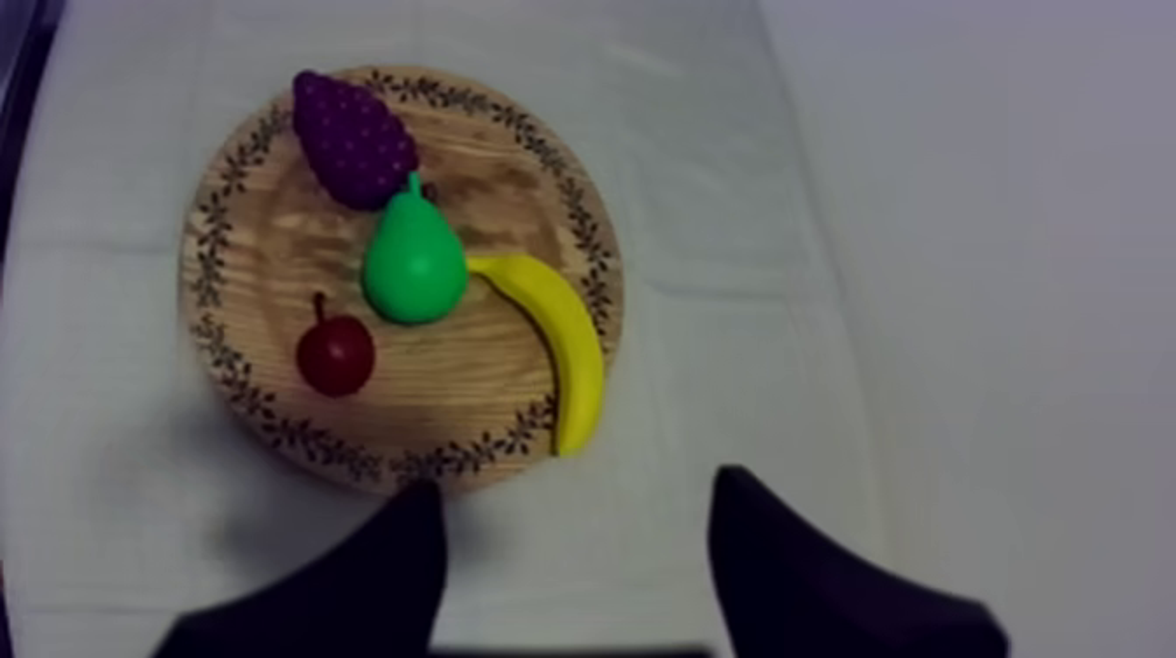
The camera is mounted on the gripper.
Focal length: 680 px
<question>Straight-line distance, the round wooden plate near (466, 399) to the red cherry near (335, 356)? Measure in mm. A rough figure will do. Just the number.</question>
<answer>96</answer>
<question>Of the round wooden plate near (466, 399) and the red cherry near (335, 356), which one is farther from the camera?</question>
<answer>round wooden plate</answer>
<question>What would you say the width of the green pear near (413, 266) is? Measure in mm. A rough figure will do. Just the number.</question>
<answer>63</answer>
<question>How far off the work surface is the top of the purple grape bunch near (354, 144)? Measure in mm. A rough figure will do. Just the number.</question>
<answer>45</answer>
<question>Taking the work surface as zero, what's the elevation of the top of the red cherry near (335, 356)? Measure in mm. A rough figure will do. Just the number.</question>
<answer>37</answer>
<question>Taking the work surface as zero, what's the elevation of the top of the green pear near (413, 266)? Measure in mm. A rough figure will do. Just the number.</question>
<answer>51</answer>
